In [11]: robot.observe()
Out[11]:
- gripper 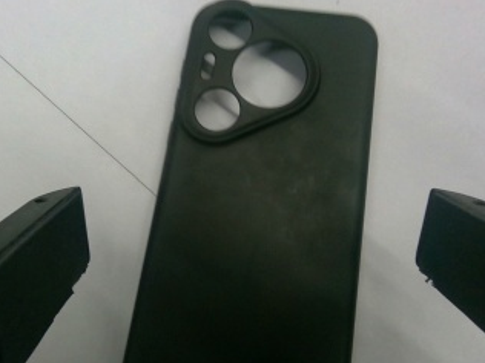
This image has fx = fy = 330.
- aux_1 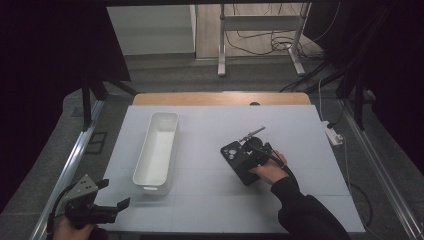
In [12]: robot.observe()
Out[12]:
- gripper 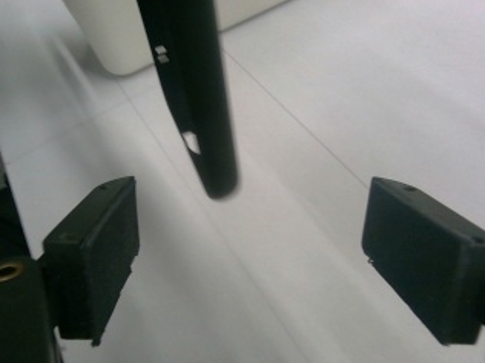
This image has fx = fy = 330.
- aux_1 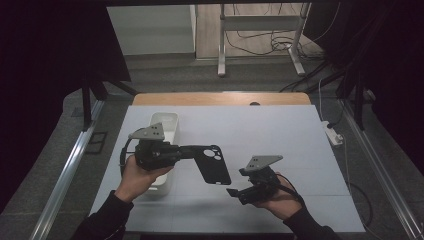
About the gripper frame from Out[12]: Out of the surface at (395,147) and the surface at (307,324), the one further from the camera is the surface at (395,147).
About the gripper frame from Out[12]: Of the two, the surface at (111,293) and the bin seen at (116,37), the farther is the bin seen at (116,37).
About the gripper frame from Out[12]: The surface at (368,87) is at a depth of 25.5 cm.
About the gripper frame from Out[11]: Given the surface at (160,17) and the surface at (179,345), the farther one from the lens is the surface at (160,17).
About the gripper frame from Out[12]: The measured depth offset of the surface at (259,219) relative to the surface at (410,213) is 12.4 cm.
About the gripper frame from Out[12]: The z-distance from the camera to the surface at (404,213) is 8.6 cm.
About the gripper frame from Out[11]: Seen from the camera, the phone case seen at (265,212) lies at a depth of 12.6 cm.
